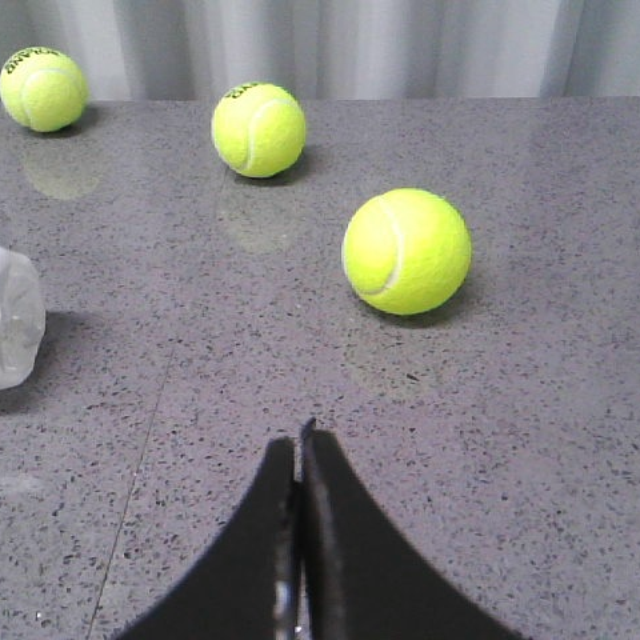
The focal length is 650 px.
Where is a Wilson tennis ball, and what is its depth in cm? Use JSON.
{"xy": [42, 83], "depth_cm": 51.8}
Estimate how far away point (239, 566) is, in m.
0.075
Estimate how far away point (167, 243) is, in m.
0.424
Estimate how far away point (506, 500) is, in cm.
26.9
